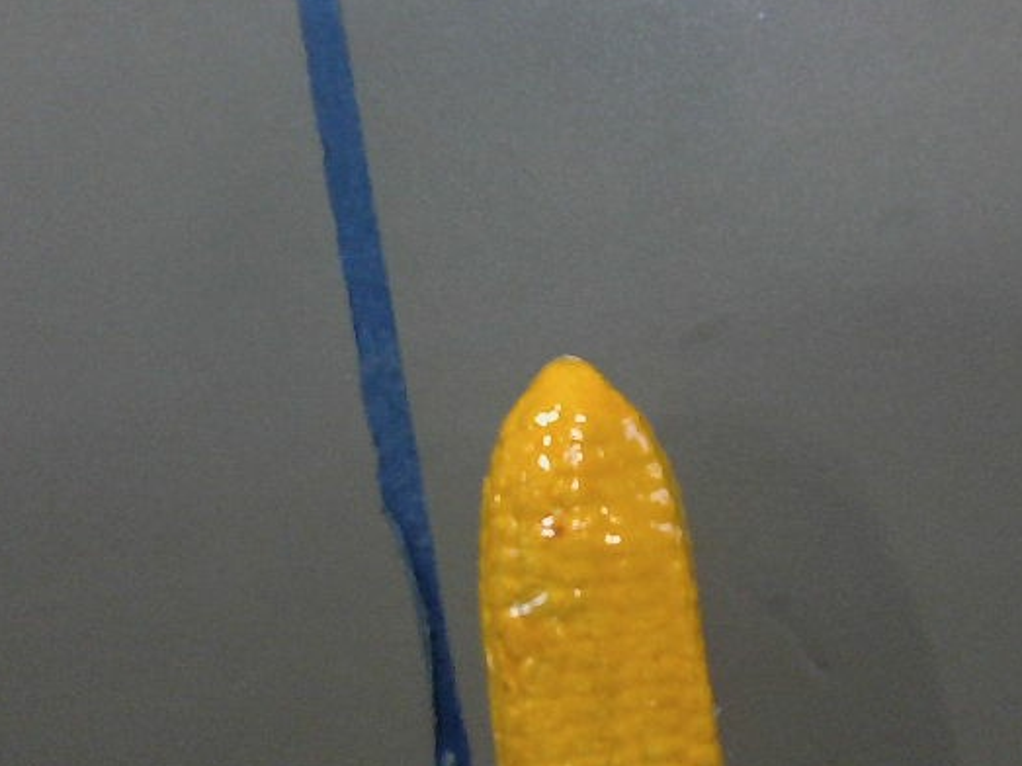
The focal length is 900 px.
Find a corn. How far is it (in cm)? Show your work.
Position in the image: (593, 636)
Edges: (480, 600), (692, 576)
Span in the image = sqrt((692 - 480)**2 + (600 - 576)**2) = 213 px
Physical span ~ 3.5 cm
Depth = focal length * physical span / span in the image = 900 * 3.5 / 213 = 14.8 cm
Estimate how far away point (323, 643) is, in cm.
19.6
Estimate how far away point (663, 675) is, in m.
0.142
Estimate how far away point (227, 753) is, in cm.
19.7
